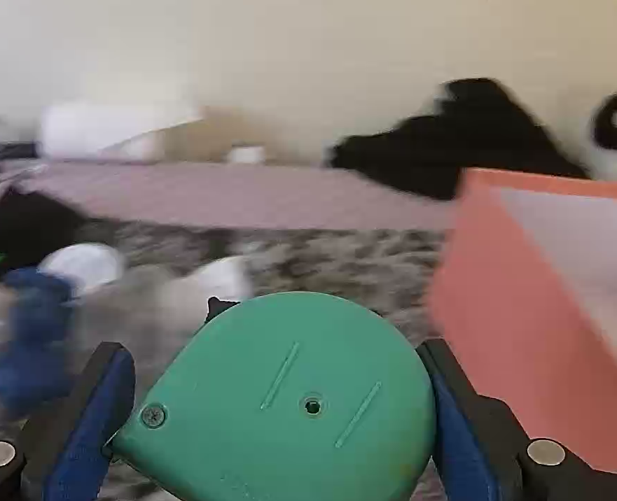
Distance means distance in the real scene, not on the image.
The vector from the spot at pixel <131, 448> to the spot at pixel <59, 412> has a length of 0.6 inches.
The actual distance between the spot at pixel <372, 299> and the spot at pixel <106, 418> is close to 11.4 inches.
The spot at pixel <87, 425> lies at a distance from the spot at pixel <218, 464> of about 1.0 inches.
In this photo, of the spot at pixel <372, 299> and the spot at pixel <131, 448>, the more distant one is the spot at pixel <372, 299>.
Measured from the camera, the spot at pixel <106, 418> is 3.2 inches away.
